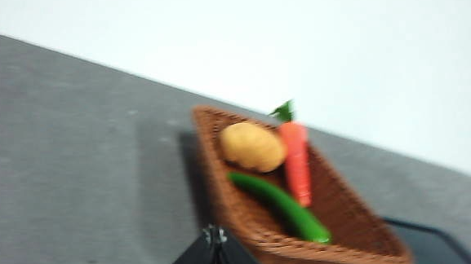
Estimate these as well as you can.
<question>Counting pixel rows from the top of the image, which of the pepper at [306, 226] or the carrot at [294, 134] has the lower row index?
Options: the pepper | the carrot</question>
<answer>the carrot</answer>
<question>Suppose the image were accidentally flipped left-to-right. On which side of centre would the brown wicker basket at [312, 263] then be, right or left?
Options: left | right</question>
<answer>left</answer>
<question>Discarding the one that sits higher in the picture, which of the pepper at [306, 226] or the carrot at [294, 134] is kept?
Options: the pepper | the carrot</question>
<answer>the pepper</answer>
